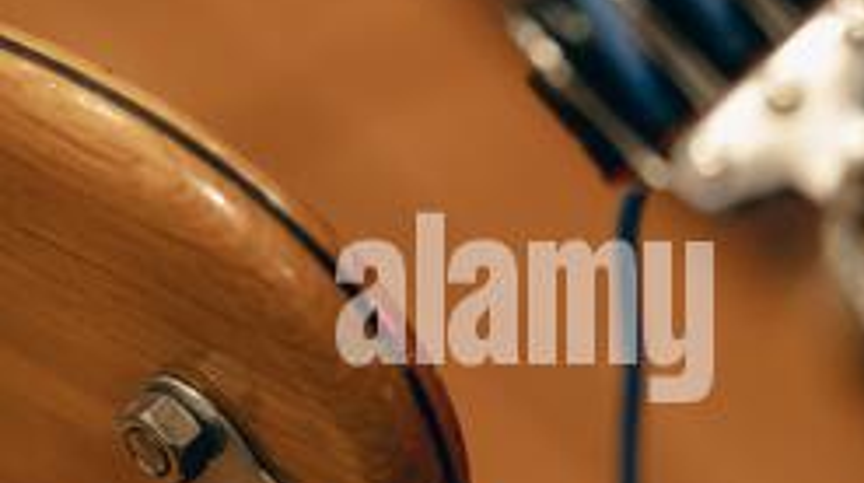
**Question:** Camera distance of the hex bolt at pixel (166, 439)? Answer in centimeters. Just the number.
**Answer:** 39.1

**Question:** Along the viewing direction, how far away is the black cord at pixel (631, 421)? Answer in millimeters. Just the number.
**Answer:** 519

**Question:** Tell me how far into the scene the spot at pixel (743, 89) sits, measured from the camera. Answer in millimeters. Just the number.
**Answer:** 494

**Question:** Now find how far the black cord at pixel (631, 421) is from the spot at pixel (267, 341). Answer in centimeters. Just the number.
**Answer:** 14.7

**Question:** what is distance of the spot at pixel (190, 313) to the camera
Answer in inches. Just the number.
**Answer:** 15.2

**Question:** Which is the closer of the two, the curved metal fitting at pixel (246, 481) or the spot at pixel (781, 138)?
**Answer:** curved metal fitting at pixel (246, 481)

